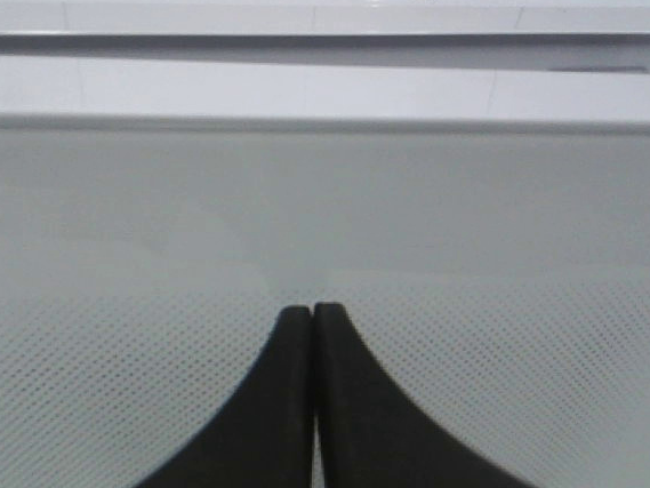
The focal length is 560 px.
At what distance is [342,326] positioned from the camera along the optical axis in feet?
0.350

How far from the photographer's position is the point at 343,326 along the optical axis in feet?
0.350

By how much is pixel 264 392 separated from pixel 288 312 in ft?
0.095

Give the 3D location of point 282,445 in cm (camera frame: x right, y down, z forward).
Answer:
(-0.5, 2.5, 7.2)

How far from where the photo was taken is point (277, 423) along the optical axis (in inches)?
3.06

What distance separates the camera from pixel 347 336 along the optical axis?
0.102 m

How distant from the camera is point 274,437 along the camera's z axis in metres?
0.074

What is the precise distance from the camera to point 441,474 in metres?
0.064

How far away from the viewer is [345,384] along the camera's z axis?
8.7 centimetres

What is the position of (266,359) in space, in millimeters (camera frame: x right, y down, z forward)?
(-10, 19, 95)

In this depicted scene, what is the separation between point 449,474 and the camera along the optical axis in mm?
64

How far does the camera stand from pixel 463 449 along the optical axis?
7.1cm

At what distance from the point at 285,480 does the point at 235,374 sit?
0.075 meters

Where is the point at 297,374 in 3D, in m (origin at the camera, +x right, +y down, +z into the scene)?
(-0.004, 0.021, 0.091)
